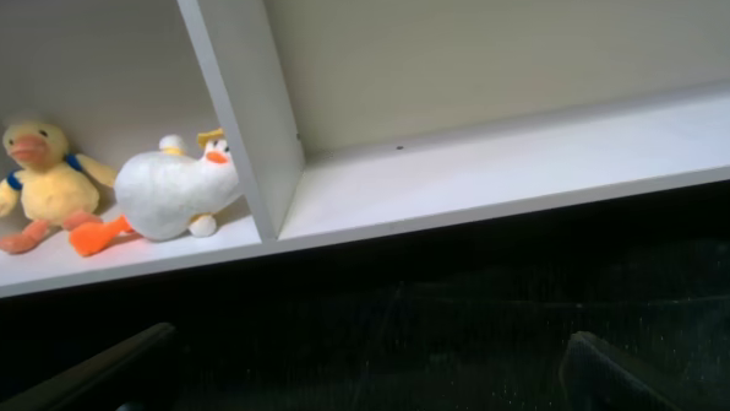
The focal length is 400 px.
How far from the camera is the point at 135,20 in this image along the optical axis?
0.390 metres

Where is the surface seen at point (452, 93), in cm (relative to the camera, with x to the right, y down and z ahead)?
(9.8, -12.4, 44.6)

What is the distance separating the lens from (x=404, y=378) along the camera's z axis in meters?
0.286

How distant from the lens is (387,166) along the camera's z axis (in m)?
0.420

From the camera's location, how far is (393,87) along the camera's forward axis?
0.443 m

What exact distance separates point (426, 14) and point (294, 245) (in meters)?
0.269

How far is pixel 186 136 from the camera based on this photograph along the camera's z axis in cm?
44.3

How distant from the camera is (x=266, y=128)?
1.129 ft

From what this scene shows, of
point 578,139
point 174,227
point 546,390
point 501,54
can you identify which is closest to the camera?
point 546,390

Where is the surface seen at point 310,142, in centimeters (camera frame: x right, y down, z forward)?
(-6.3, -7.3, 47.4)

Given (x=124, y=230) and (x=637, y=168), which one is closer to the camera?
(x=637, y=168)

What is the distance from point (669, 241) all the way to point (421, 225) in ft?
0.733

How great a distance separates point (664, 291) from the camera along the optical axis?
30.0 centimetres

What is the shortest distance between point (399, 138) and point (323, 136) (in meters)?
0.089

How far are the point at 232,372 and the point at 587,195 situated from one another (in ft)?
1.032

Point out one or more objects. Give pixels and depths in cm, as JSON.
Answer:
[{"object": "divider", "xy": [239, 109], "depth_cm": 29.0}]

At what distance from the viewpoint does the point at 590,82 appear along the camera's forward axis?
43.9 centimetres

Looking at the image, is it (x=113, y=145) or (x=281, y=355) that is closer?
(x=281, y=355)
